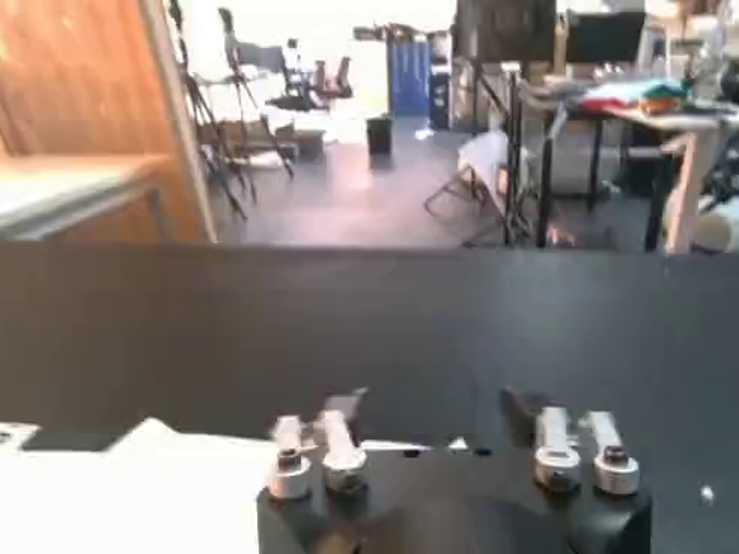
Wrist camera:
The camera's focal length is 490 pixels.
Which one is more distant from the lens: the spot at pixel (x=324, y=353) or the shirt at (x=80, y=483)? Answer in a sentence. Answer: I think the spot at pixel (x=324, y=353).
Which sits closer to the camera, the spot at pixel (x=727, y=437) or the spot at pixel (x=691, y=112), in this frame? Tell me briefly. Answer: The spot at pixel (x=727, y=437), I think.
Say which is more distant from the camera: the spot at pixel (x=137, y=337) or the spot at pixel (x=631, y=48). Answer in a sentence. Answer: The spot at pixel (x=631, y=48) is the more distant one.
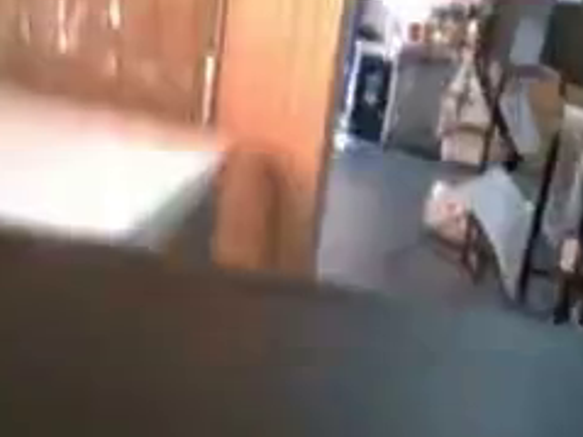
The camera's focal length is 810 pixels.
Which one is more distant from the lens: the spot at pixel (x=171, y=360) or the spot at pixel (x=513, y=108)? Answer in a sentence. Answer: I think the spot at pixel (x=513, y=108).
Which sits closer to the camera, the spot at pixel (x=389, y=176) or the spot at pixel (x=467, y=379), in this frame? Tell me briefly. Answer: The spot at pixel (x=467, y=379), I think.
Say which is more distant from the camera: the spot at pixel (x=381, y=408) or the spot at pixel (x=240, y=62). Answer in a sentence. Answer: The spot at pixel (x=240, y=62) is the more distant one.
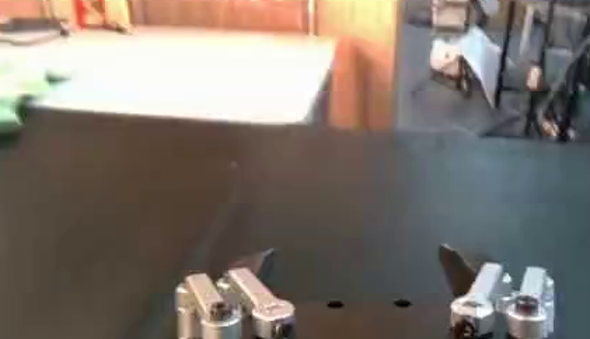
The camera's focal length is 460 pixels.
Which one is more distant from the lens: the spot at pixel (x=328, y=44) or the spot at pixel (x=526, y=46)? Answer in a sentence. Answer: I think the spot at pixel (x=526, y=46).
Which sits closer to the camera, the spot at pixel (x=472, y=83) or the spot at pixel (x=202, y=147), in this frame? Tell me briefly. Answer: The spot at pixel (x=202, y=147), I think.
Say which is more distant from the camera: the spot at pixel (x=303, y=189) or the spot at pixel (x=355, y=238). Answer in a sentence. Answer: The spot at pixel (x=303, y=189) is the more distant one.
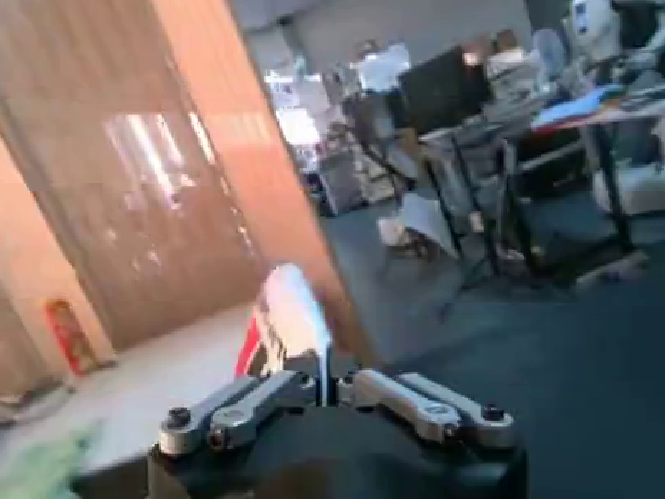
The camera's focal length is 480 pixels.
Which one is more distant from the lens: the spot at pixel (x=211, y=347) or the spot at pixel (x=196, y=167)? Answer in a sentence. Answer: I think the spot at pixel (x=196, y=167).
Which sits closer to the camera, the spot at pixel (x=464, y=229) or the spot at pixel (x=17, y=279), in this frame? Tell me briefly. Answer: The spot at pixel (x=17, y=279), I think.
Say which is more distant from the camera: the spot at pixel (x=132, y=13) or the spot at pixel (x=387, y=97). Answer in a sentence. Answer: The spot at pixel (x=387, y=97) is the more distant one.
